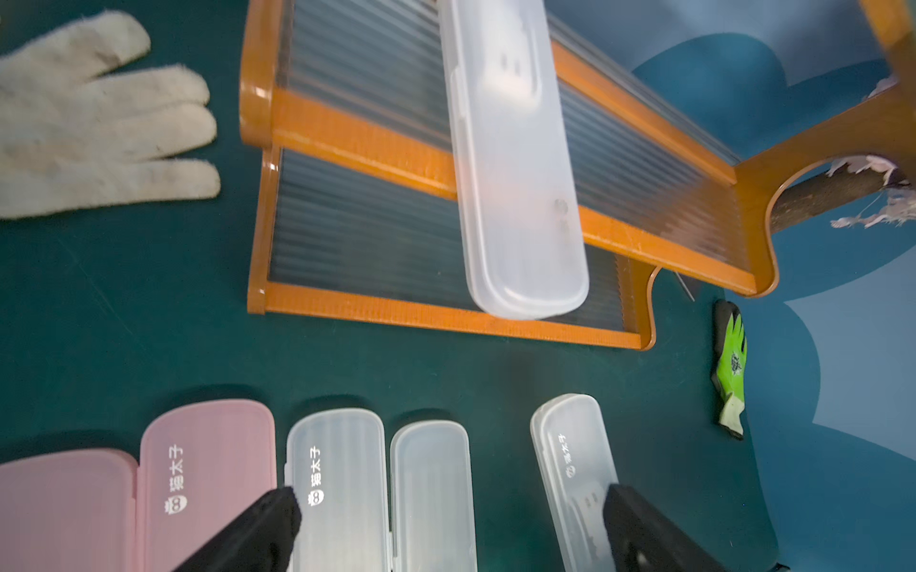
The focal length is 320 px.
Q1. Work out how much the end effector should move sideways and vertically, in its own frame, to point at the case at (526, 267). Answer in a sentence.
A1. The gripper should go 1.4 inches to the right and 1.4 inches up.

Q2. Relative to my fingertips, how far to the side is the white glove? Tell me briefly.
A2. Approximately 9.5 inches to the left.

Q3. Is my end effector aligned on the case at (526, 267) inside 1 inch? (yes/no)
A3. no

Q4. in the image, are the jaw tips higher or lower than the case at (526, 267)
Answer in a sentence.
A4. In the image, the jaw tips appear lower than the case at (526, 267).

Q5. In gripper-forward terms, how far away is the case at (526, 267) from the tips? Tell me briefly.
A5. About 3.4 inches along the axis.

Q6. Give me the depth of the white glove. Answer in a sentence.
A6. I'd estimate 8.4 inches.

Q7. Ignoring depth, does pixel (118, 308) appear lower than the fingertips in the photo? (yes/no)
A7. No.

